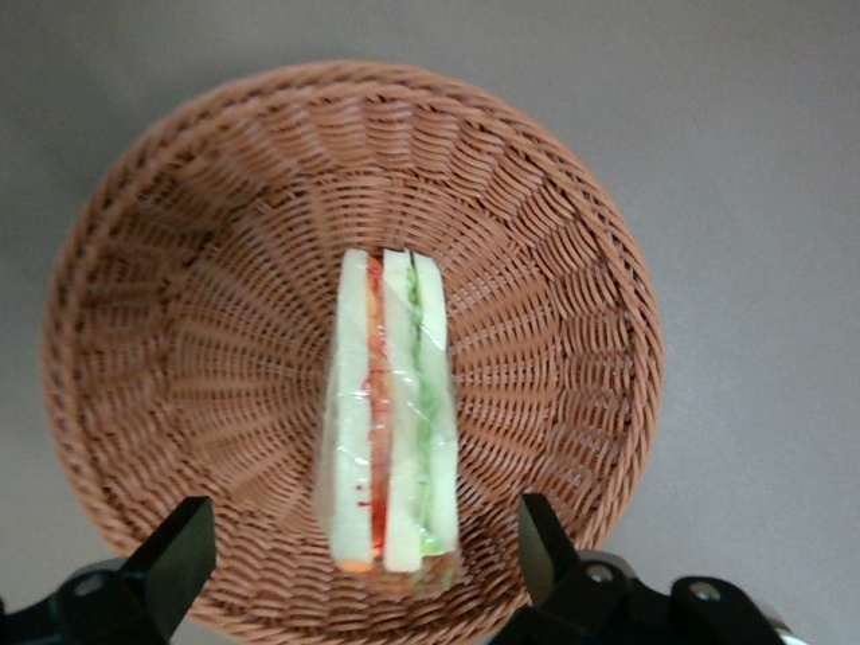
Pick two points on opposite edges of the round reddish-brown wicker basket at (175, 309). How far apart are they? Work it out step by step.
Physical size ≈ 28.8 cm
Edges: (43, 352), (663, 352)
Apparent size = 663 - 43 = 620 px
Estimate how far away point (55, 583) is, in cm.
31.8
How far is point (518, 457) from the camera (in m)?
0.297
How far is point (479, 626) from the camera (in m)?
0.270
